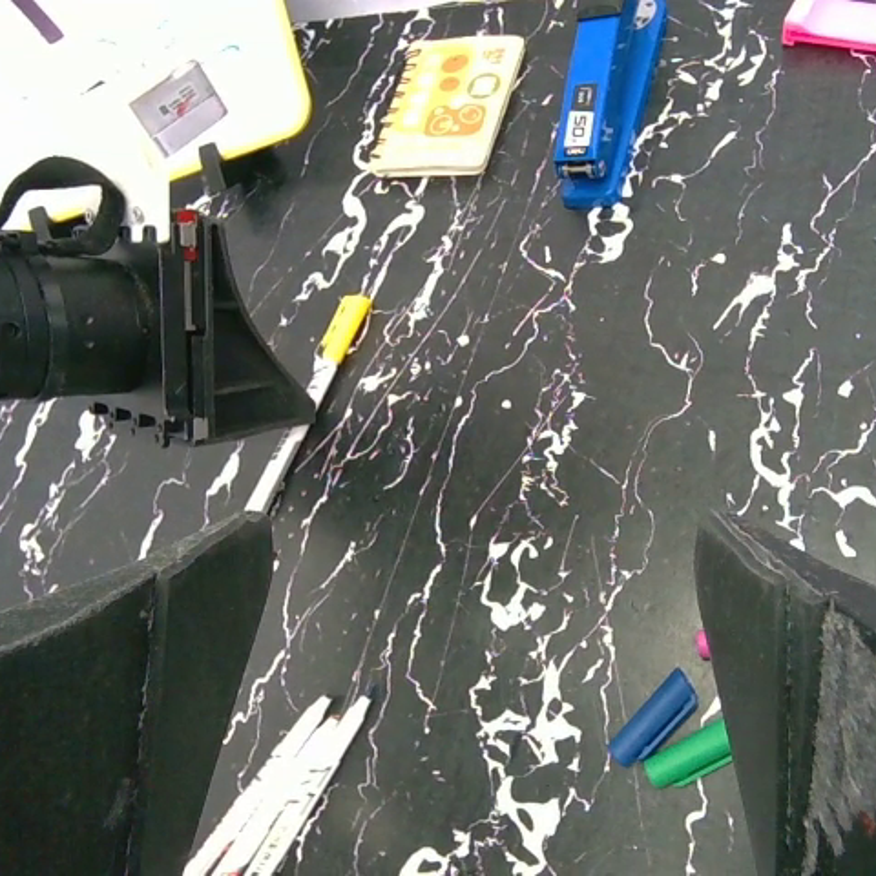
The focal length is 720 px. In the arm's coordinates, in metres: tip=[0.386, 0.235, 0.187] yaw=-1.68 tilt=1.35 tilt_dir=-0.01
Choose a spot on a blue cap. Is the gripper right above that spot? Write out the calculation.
Blue cap: at (650, 714)
Spot straight below the gripper: (644, 652)
Error right in the image ~ 0.002 m
Error up in the image ~ -0.025 m
Image right, in the arm's axes = (cos(yaw), sin(yaw)) = (cos(-1.68), sin(-1.68)) = (-0.109, -0.994)
Image up, in the arm's axes = (-sin(yaw), cos(yaw)) = (0.994, -0.109)
Move = error right * image right + error up * image up = 0.002 * (-0.109, -0.994) + (-0.025) * (0.994, -0.109) = (-0.025, 0.001) m
Target = tip + move = (0.386, 0.235) + (-0.025, 0.001) = (0.361, 0.236) m
Length of the move = sqrt((-0.025)**2 + 0.001**2) = 0.025 m
Lined up (within 0.02 m)? 0.025 >= 0.02, so no
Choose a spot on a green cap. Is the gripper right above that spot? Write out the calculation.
Green cap: at (688, 752)
Spot straight below the gripper: (644, 652)
Error right in the image ~ 0.014 m
Error up in the image ~ -0.039 m
Image right, in the arm's axes = (cos(yaw), sin(yaw)) = (cos(-1.68), sin(-1.68)) = (-0.109, -0.994)
Image up, in the arm's axes = (-sin(yaw), cos(yaw)) = (0.994, -0.109)
Move = error right * image right + error up * image up = 0.014 * (-0.109, -0.994) + (-0.039) * (0.994, -0.109) = (-0.040, -0.010) m
Target = tip + move = (0.386, 0.235) + (-0.040, -0.010) = (0.346, 0.225) m
Length of the move = sqrt((-0.040)**2 + (-0.010)**2) = 0.041 m
Lined up (within 0.02 m)? 0.041 >= 0.02, so no
